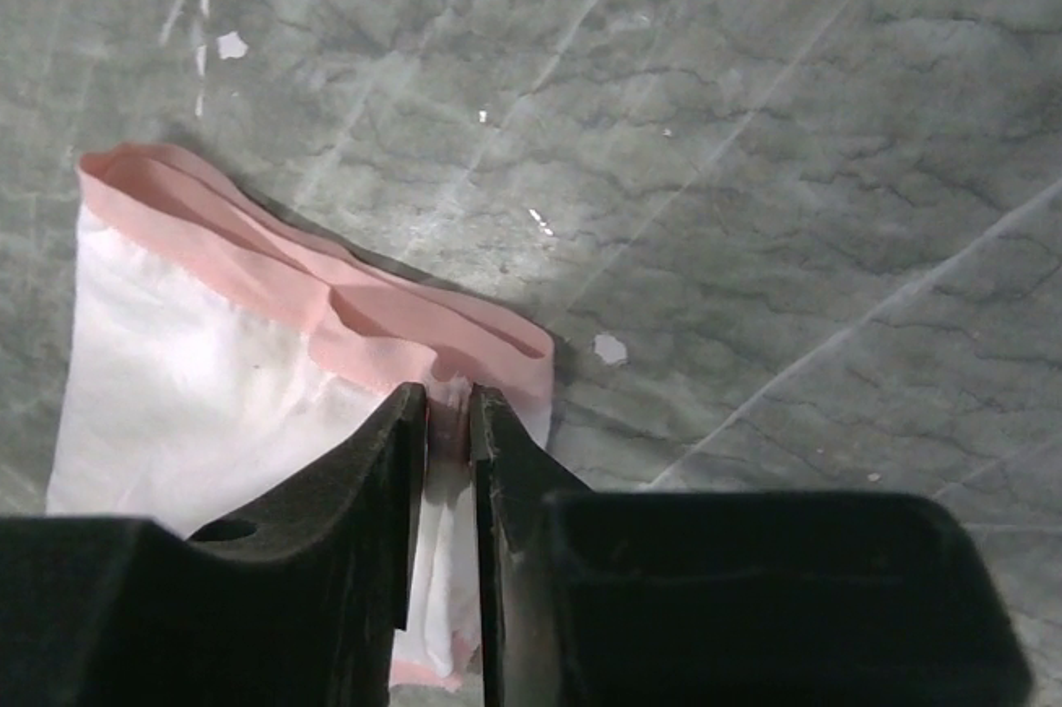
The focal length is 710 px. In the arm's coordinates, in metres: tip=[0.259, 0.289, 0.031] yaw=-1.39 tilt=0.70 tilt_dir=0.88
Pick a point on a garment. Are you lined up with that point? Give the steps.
Garment: pixel (249, 337)
Spot straight below the gripper: (476, 379)
Error right in the image ≈ -0.066 m
Error up in the image ≈ -0.001 m
Image right, in the arm's axes = (cos(yaw), sin(yaw)) = (cos(-1.39), sin(-1.39)) = (0.180, -0.984)
Image up, in the arm's axes = (-sin(yaw), cos(yaw)) = (0.984, 0.180)
Move = error right × image right + error up × image up = -0.066 × (0.180, -0.984) + (-0.001) × (0.984, 0.180) = (-0.013, 0.065) m
Goal = tip + move = (0.259, 0.289) + (-0.013, 0.065) = (0.246, 0.354) m
Distance to move = √((-0.013)² + 0.065²) = 0.066 m
Lined up (within 0.02 m)? 0.066 ≥ 0.02, so no
